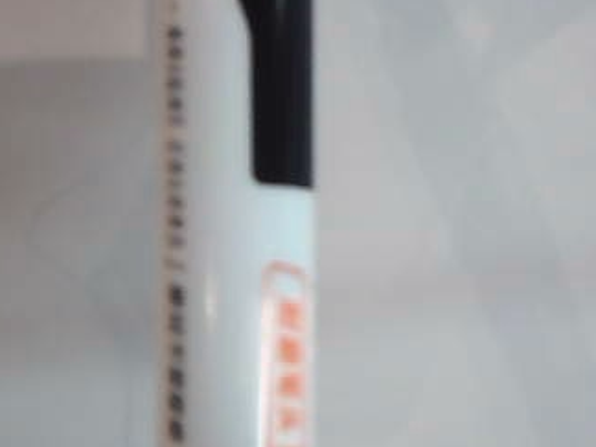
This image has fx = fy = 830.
<question>Estimate the distance from the camera to the point at (282, 344). Give it in m. A rough figure will do. Format: JSON</question>
<answer>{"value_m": 0.08}</answer>
<question>Tell me how far into the scene the point at (225, 363) sits, measured from the camera. Give it in m. A rough figure will do. Format: JSON</question>
<answer>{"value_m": 0.08}</answer>
<question>Give the 3D distance separating the point at (225, 363) and the point at (293, 206). Give it in m. A rough figure will do. Format: JSON</question>
<answer>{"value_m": 0.02}</answer>
<question>What's the distance from my viewpoint to the point at (287, 188), in m? A rough figure will do. Format: JSON</question>
<answer>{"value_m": 0.09}</answer>
